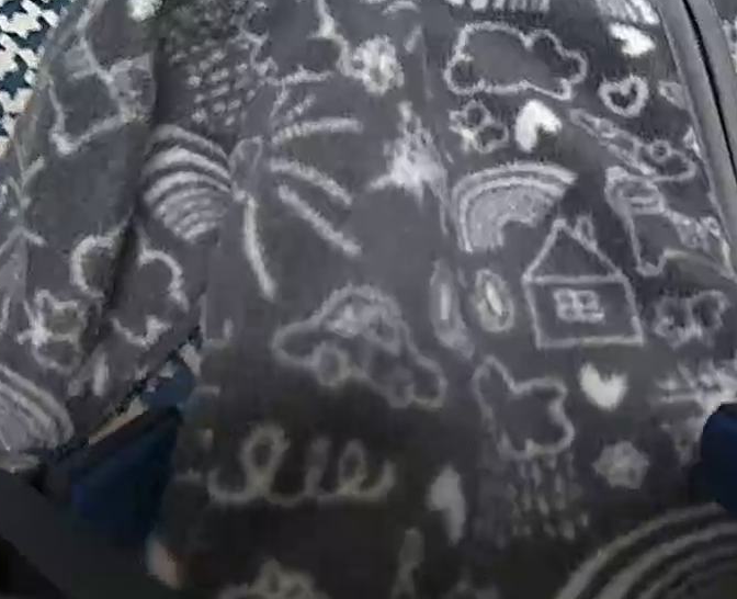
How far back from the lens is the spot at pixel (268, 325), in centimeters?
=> Somewhere near 14.0 centimeters.
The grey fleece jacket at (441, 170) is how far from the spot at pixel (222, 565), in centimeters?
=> About 9.5 centimeters apart.
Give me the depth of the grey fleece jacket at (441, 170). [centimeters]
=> Roughly 17.4 centimeters from the viewpoint.
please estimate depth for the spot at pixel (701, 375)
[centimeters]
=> Estimated at 17.0 centimeters.
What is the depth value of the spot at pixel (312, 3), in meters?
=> Around 0.179 meters.
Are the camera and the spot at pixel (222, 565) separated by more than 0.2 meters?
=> no
